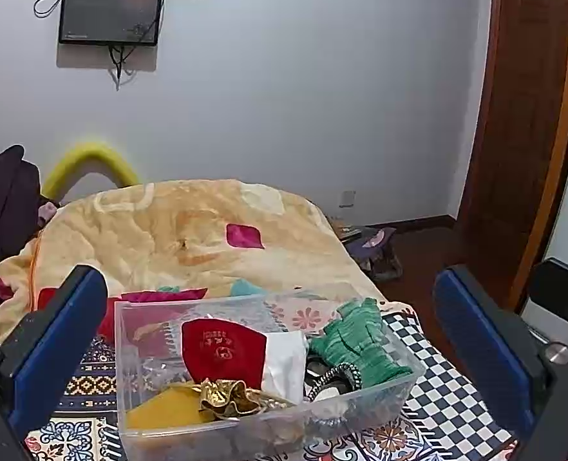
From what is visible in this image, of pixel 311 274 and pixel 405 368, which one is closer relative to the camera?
pixel 405 368

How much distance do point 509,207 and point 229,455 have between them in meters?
2.274

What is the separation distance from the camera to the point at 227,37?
1.508 meters

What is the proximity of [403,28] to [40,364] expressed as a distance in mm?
2166

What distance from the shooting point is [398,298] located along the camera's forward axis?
5.807 feet

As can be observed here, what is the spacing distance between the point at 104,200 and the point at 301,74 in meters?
1.176

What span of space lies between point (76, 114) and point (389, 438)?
5.102 feet

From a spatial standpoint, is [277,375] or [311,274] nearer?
[277,375]

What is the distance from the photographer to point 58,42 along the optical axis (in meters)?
1.201

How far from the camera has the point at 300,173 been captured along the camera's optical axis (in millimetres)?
1943

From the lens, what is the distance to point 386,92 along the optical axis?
194.5 centimetres

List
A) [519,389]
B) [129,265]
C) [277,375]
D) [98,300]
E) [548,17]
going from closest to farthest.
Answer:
[519,389]
[98,300]
[277,375]
[129,265]
[548,17]

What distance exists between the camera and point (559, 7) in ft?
4.849

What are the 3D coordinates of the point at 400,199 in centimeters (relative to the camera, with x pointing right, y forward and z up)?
(70.5, 232.0, 17.0)

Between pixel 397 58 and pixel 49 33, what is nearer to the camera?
pixel 49 33

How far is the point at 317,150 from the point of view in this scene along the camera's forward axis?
1927 mm

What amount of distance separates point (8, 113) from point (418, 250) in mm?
2205

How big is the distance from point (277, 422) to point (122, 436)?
115mm

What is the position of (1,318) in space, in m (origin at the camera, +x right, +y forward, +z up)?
(-0.477, 0.546, -0.176)

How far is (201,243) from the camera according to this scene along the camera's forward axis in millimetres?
857

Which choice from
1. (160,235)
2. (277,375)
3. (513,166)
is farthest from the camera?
(513,166)

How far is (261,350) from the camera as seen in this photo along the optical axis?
32.6cm

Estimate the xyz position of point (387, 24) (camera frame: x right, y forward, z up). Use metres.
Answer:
(0.544, 1.778, 1.034)
